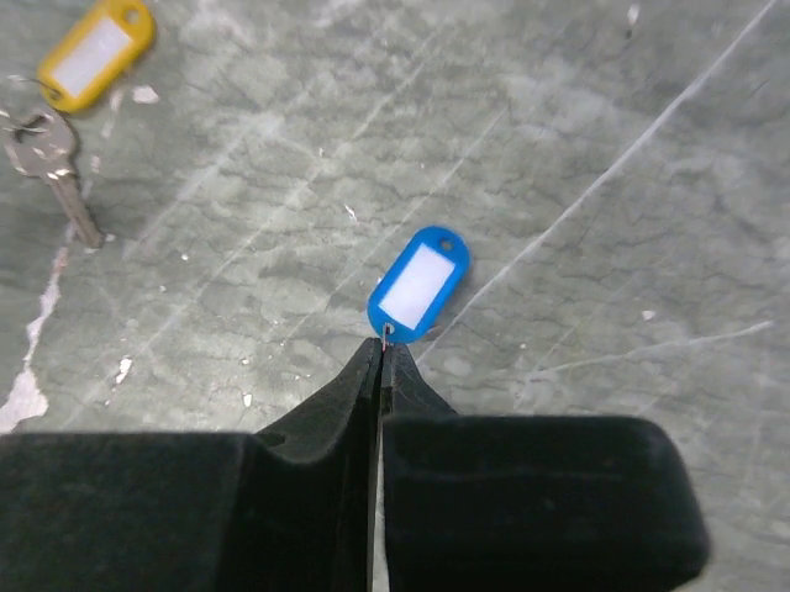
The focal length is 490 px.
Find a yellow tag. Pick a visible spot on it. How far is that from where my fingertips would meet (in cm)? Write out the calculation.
Where the fingertips would meet: at (394, 347), depth ~ 14.9 cm
Yellow tag: at (114, 33), depth ~ 17.0 cm
Forward = object depth - fingertip depth = 17.0 - 14.9 = 2.1 cm
Right of the fingertips ~ -9.9 cm
Down from the fingertips ~ -10.8 cm
Total distance = sqrt(forward**2 + right**2 + down**2) = sqrt(2.1**2 + (-9.9)**2 + (-10.8)**2) = 14.8 cm
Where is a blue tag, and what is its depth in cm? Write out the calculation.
Position in the image: (412, 292)
Edge pixels: (391, 267), (444, 303)
Size in pixels = sqrt((444 - 391)**2 + (303 - 267)**2) = 64 px
Actual size ~ 2.2 cm
Distance from the camera = focal length * actual size / size in pixels = 490 * 2.2 / 64 = 16.8 cm
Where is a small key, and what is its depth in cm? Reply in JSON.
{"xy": [42, 144], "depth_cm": 17.4}
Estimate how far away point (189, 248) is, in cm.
17.9
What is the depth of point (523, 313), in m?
0.180
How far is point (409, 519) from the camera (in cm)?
3.0
